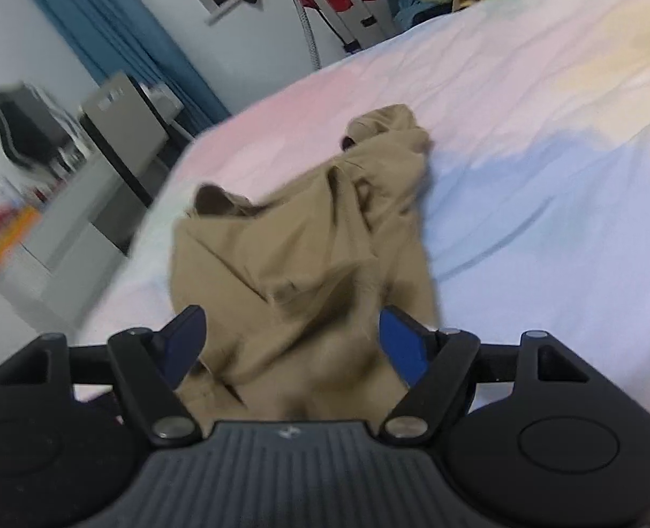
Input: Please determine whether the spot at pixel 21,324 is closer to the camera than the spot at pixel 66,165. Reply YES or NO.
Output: YES.
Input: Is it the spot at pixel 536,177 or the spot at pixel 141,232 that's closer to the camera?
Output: The spot at pixel 536,177.
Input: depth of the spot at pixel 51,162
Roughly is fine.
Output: Approx. 141 cm.
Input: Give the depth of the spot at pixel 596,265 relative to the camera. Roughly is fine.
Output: Approx. 19 cm.
